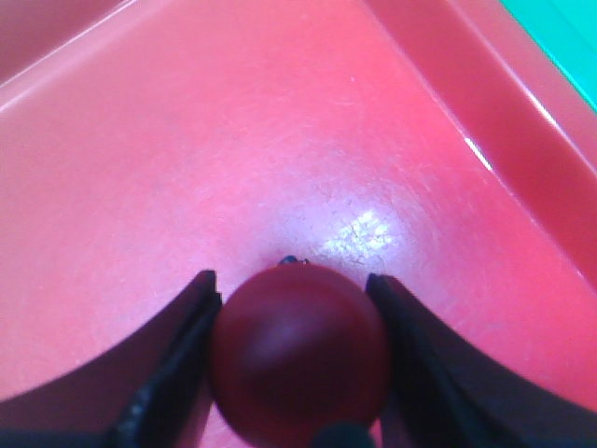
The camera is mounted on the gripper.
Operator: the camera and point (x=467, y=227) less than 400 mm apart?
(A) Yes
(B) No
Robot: A
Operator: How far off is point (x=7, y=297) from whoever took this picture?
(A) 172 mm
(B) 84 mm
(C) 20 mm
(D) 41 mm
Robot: A
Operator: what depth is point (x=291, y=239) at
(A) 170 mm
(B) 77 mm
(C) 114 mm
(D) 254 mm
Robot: A
